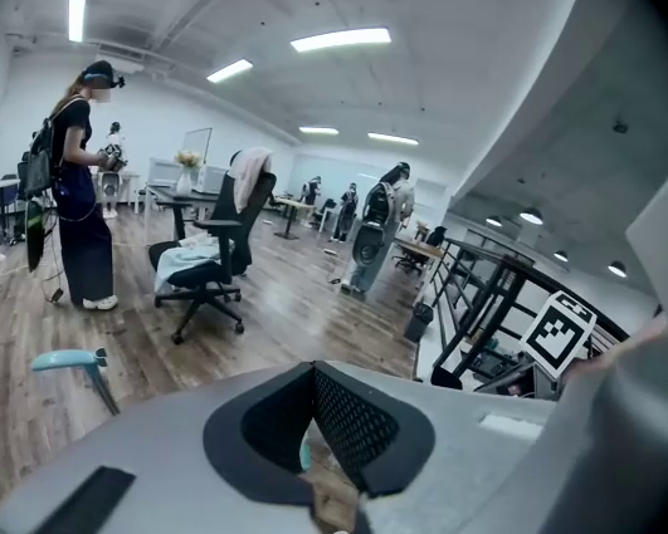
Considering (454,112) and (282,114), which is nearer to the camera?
(454,112)

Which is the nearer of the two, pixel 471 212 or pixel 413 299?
pixel 413 299

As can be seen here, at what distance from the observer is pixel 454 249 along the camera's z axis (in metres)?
6.010

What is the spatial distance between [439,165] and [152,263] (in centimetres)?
600.1

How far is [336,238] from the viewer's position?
16.557 feet

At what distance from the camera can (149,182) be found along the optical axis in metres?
1.144

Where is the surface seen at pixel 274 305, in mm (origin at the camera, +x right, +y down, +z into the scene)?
(-501, 336, 1557)

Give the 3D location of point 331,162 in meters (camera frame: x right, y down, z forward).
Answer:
(-0.029, -3.322, 5.616)

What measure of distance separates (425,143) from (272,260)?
5133mm

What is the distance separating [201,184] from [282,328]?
137.8cm

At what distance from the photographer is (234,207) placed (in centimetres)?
111.8

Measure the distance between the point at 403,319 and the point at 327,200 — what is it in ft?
15.563

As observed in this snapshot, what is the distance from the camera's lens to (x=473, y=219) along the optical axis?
239.83 inches

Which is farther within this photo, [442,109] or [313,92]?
[313,92]

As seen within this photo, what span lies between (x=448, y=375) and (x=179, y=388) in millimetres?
1481

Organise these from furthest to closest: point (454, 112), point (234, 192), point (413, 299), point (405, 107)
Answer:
point (405, 107) > point (454, 112) > point (413, 299) > point (234, 192)

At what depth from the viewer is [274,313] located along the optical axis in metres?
1.462

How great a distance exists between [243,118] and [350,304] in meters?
5.439

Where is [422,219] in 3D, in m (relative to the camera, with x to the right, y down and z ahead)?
(2.468, -1.321, 5.064)

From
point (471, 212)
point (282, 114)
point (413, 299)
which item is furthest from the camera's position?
point (471, 212)

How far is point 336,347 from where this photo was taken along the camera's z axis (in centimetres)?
133.9

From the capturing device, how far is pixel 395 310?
2.188 metres

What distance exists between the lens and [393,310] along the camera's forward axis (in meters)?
2.187
